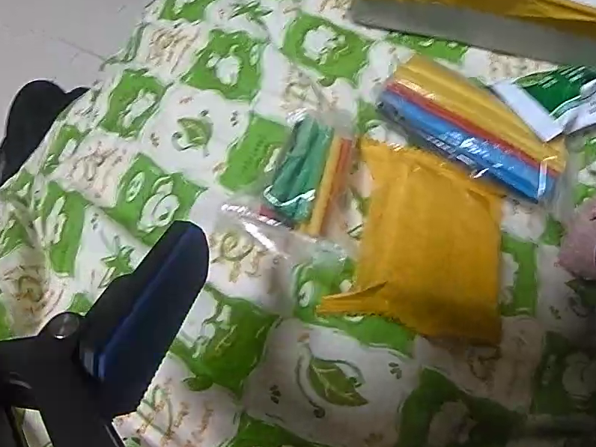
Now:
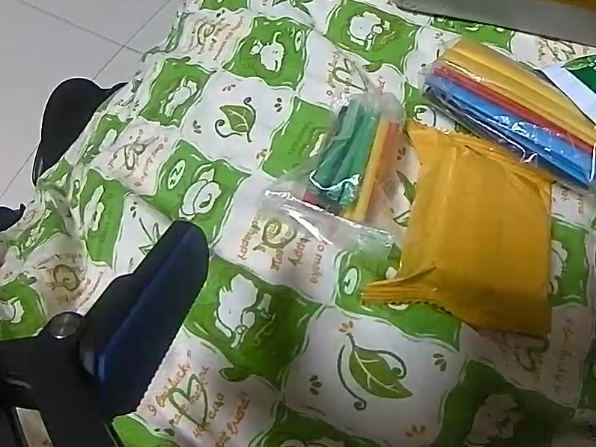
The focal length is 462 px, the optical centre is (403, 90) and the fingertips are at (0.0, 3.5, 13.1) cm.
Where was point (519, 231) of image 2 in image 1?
[470, 245]
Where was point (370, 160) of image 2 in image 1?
[324, 176]
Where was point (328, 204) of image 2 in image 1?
[283, 218]
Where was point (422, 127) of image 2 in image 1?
[374, 143]
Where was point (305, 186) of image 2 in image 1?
[261, 200]
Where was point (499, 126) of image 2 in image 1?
[449, 142]
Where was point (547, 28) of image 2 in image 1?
[501, 43]
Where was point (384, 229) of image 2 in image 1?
[338, 243]
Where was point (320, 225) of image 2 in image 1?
[275, 239]
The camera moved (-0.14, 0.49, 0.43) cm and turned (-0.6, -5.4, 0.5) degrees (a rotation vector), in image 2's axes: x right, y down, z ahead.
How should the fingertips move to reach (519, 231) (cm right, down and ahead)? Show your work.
Same point in image 1: (470, 245)
Lens distortion: small
With the camera's turn undone = (470, 245) rotated by (0.6, 5.4, -0.5) degrees = (516, 242)
Shift in y = 242 - 231 = 11 px
Pixels from centre = 242 - 90 = 152 px
Depth = (focal length * move down - pixels from centre * move ahead) / shift = (462 * 0.49 - 152 * 0.43) / 11 = (226.38 - 65.36) / 11 = 161.02 / 11 = 14.6 cm
Right of the camera ≈ 3.9 cm
Down from the camera ≈ 4.7 cm
From the fingertips = (right, down, depth) - fingertips = (3.9, 4.7, 14.6) - (0.0, 3.5, 13.1) = (3.9, 1.2, 1.5) cm
Between the fingers? maybe
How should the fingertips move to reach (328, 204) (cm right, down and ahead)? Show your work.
Same point in image 1: (283, 218)
Lens distortion: small
With the camera's turn undone = (283, 218) rotated by (0.6, 5.4, -0.5) degrees = (330, 211)
Shift in y = 211 - 204 = 7 px, too small to triangulate
Depth ≈ 15.5 cm
Right of the camera = (x - centre x) * depth / focal length = (328 - 403) * 15.5 / 462 = -2.5 cm
Down from the camera = (y - centre y) * depth / focal length = (204 - 90) * 15.5 / 462 = 3.8 cm
From the fingertips = (right, down, depth) - fingertips = (-2.5, 3.8, 15.5) - (0.0, 3.5, 13.1) = (-2.5, 0.3, 2.4) cm
Between the fingers? no
